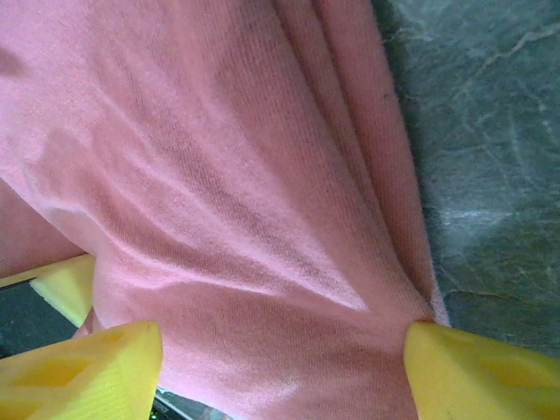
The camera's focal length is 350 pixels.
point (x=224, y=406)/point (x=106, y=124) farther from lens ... point (x=224, y=406)
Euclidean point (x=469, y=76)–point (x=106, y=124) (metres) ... 0.117
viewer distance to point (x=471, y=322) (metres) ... 0.090
